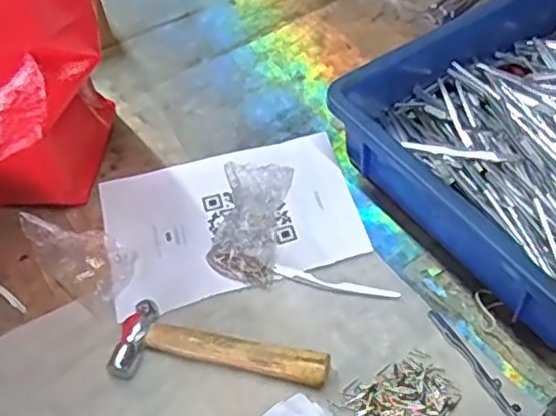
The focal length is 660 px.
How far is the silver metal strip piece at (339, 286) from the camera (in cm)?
53.5
